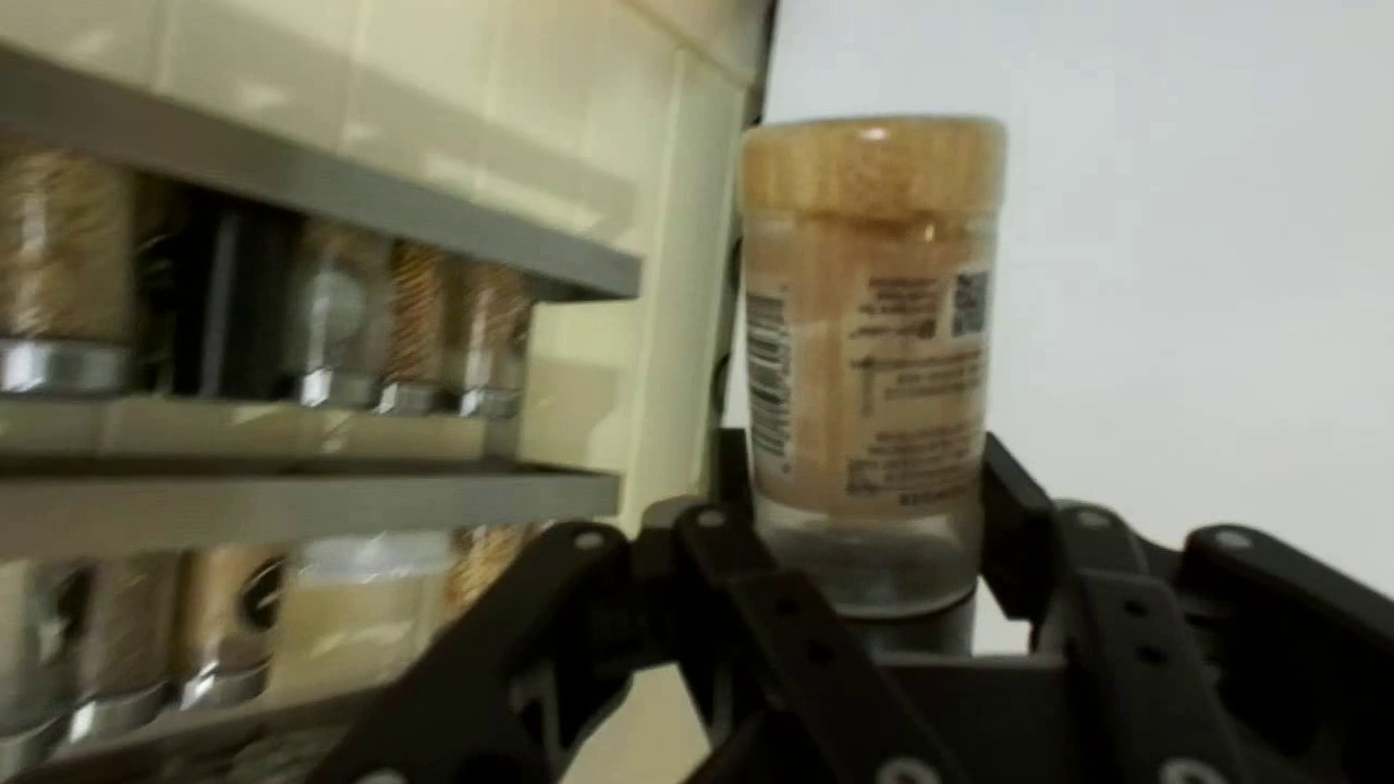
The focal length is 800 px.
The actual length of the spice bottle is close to 8.1 centimeters.
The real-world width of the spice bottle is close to 4.0 centimeters.
